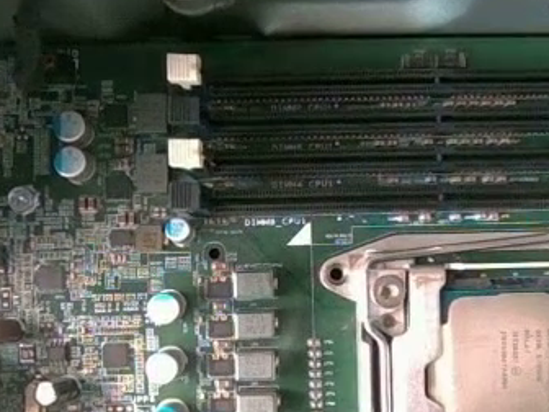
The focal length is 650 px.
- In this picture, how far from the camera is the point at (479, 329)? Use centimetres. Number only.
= 15.8
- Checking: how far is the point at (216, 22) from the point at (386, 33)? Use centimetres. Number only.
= 4.5
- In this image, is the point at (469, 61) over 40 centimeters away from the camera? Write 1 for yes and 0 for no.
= 0
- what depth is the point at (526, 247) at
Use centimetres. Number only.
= 16.6
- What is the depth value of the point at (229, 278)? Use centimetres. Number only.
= 17.1
